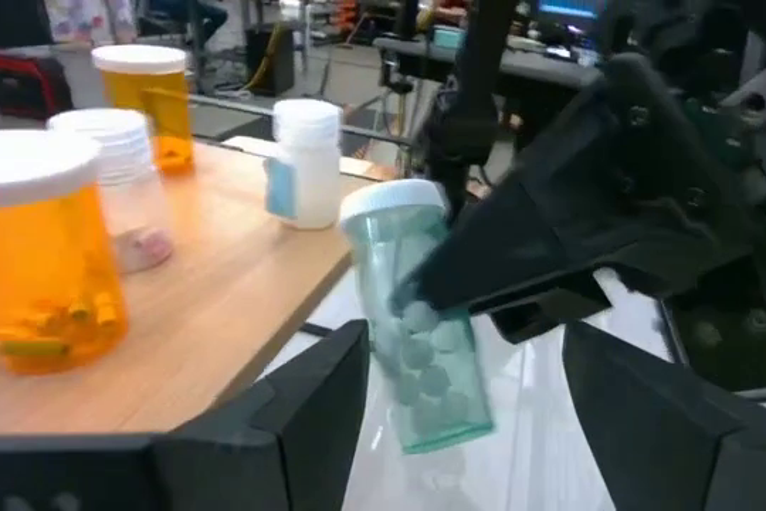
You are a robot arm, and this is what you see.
Which of the orange medicine bottle located at (46, 295) or the white cap located at (131, 58) would a wiper moving upward from the image's bottom border reach sooner?
=> The orange medicine bottle
Gust hitting the orange medicine bottle located at (46, 295) on its centre-facing side: would it move right or left in the photo?
=> Left
Does reaching the white cap located at (131, 58) with the camera take a longer move than reaching the orange medicine bottle located at (46, 295)?
=> Yes
